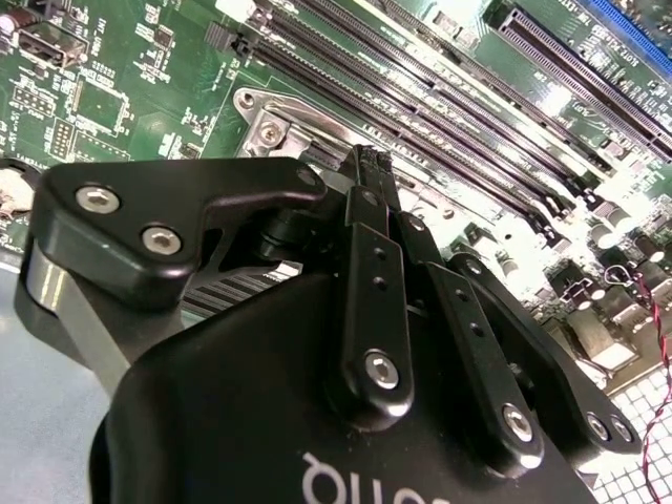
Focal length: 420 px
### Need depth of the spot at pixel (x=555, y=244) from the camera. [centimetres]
17 cm

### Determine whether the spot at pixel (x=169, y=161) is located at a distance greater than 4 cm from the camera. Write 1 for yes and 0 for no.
1

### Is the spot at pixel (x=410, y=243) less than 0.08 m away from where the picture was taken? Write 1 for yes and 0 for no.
0

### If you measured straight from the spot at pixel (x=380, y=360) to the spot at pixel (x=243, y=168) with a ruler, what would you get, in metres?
0.06 m

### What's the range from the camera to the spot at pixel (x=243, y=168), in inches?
4 in

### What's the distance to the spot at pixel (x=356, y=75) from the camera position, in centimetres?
14 cm

